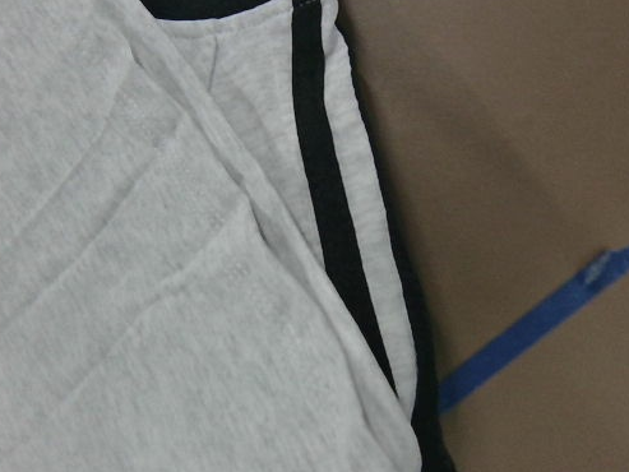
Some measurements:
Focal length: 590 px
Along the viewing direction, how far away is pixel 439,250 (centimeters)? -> ~20.7 centimeters
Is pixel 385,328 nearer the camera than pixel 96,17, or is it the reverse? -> pixel 385,328
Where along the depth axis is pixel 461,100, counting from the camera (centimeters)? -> ~20.4 centimeters
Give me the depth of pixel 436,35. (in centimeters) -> ~20.6 centimeters
